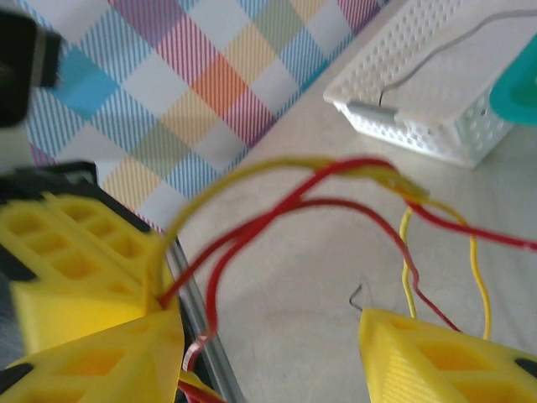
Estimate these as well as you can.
(1) For a narrow frame that holds only half the photo, left or right, which half should go in so the part of the white basket at 459,138 is excluded?
(A) left
(B) right
Solution: (A) left
(2) Would shoving the teal basket at 513,96 rightward bring it closer to the middle of the picture?
(A) no
(B) yes
Solution: (A) no
